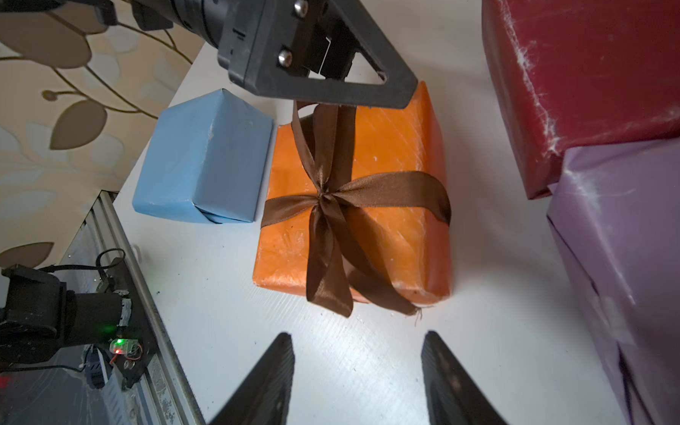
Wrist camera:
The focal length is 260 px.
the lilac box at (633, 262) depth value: 0.097m
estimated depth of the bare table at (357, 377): 0.221m
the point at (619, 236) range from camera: 0.100m
